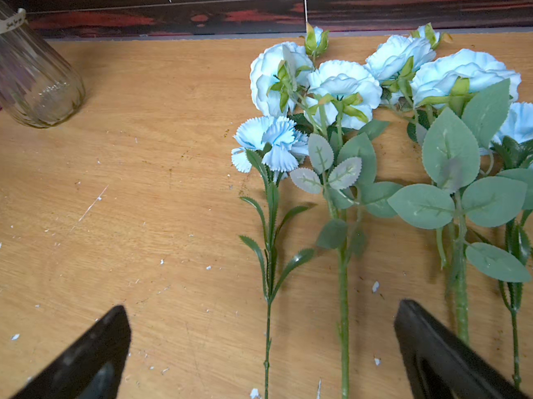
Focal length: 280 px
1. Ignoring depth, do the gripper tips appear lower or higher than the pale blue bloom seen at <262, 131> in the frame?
In the frame, the gripper tips appear lower than the pale blue bloom seen at <262, 131>.
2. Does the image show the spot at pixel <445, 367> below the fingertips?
Yes.
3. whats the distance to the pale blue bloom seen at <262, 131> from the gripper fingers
6.6 in away.
